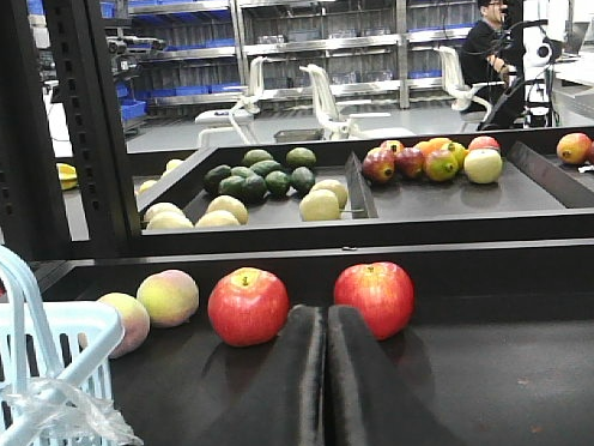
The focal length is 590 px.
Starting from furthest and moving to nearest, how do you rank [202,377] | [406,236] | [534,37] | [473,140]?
[534,37] > [473,140] > [406,236] > [202,377]

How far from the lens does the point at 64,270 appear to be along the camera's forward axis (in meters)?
0.86

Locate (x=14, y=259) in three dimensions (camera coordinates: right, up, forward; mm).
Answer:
(-183, -24, 398)

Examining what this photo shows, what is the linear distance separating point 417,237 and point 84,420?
2.027 feet

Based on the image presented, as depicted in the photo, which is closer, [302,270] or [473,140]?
[302,270]

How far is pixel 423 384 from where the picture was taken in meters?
0.63

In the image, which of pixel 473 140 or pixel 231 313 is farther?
pixel 473 140

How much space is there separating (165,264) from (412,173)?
2.403 feet

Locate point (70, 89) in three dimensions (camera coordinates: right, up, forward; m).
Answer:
(-0.308, 0.182, 0.819)

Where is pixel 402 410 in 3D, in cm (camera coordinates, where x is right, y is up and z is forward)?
(1.4, -2.5, 8.0)

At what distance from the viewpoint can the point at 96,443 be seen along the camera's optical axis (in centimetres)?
49.0

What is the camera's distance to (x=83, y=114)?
82.8 cm

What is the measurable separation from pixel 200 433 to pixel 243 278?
19.3 centimetres

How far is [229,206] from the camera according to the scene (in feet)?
3.58

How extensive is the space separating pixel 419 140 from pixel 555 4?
1.00 m

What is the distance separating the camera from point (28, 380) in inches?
15.52

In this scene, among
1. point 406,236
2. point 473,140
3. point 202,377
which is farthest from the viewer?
point 473,140

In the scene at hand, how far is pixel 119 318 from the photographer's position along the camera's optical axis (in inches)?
19.84

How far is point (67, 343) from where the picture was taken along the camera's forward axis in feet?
1.80

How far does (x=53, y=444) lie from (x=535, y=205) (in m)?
0.98

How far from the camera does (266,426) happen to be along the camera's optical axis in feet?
0.25

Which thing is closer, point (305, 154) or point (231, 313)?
point (231, 313)

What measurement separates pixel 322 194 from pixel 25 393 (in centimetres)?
73.7
